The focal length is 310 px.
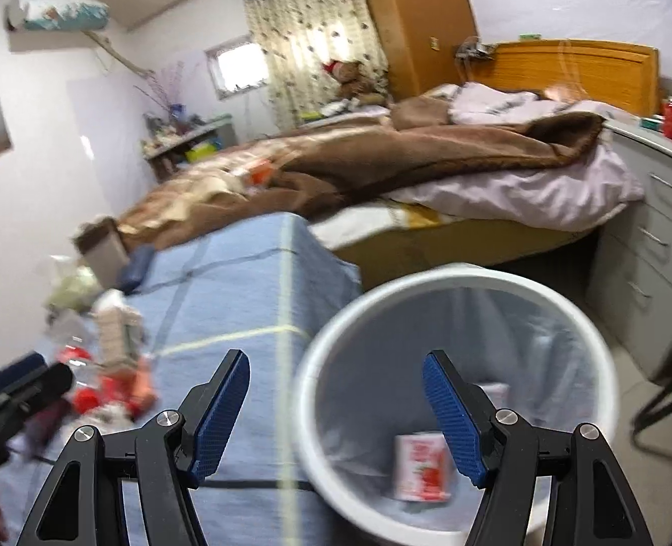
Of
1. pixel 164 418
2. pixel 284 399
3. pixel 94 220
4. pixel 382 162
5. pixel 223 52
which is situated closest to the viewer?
pixel 164 418

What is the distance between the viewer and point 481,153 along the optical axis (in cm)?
60.2

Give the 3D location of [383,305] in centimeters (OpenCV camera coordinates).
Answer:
(4.3, 3.0, 28.1)

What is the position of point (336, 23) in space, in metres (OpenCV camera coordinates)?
(0.011, -2.095, 1.986)

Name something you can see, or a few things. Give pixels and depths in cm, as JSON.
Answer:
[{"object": "red-and-white carton", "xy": [421, 468], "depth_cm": 24.7}]

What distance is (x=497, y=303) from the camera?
26.5 centimetres

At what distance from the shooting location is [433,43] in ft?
4.954

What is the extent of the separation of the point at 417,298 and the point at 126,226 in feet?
3.234

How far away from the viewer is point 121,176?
1.798 meters

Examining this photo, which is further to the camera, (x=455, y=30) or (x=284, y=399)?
(x=455, y=30)

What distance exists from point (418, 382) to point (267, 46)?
274.1cm

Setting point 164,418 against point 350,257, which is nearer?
point 164,418

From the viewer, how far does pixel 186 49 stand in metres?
1.993

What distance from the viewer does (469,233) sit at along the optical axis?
639 millimetres

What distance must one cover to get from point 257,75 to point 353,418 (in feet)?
9.248

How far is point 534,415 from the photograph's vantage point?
25.1 cm

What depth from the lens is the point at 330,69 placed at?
221.7cm

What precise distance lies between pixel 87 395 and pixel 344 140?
71.3cm
